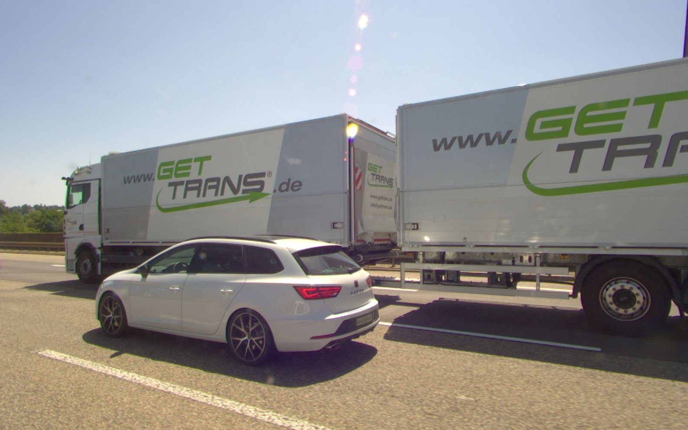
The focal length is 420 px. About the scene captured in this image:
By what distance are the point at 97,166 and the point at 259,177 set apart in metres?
6.48

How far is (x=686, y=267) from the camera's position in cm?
614

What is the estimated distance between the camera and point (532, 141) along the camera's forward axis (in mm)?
6560

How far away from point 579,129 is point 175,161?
28.9 feet

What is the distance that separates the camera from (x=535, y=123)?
21.5 ft

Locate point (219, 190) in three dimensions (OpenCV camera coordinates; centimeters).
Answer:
(-293, -54, 989)

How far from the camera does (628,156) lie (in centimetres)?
597

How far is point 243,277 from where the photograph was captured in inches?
194

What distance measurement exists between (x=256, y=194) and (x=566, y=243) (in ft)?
19.9

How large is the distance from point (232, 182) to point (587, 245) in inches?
279

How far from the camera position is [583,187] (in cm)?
621

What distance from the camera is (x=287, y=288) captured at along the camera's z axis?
4555 millimetres

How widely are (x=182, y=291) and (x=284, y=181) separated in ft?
13.4

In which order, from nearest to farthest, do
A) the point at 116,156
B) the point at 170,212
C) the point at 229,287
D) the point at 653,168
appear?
the point at 229,287
the point at 653,168
the point at 170,212
the point at 116,156

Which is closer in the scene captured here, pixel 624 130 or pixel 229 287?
pixel 229 287

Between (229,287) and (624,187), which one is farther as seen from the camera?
(624,187)

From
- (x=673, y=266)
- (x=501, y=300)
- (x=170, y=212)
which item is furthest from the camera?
(x=170, y=212)

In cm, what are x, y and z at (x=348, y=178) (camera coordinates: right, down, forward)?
(7, -67, 814)

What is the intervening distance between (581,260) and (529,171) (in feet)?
5.26

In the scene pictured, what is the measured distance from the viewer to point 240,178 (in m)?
9.56

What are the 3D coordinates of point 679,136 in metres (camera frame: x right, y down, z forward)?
(4.39, -0.98, 5.71)

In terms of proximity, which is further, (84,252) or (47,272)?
(47,272)

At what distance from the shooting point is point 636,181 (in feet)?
19.4
